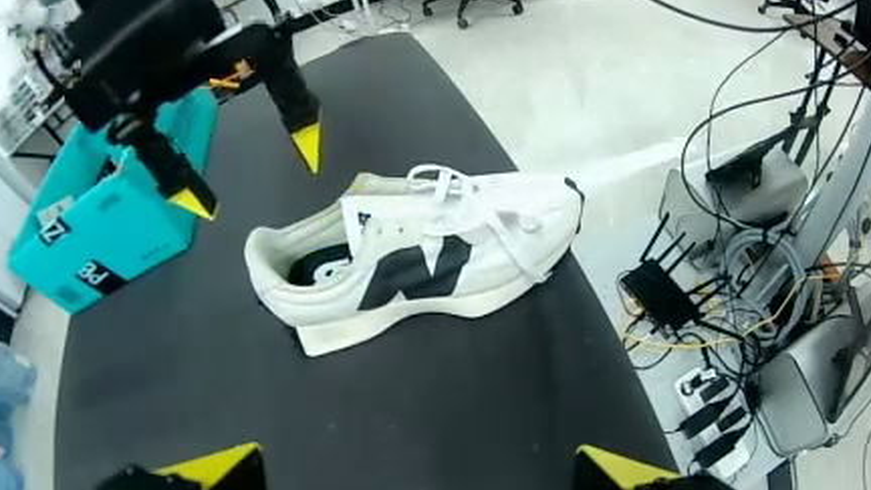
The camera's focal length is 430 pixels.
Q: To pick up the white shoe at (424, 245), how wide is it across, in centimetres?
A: About 11.6 centimetres, judging by the image.
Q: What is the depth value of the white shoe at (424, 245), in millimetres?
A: I'd estimate 320 millimetres.
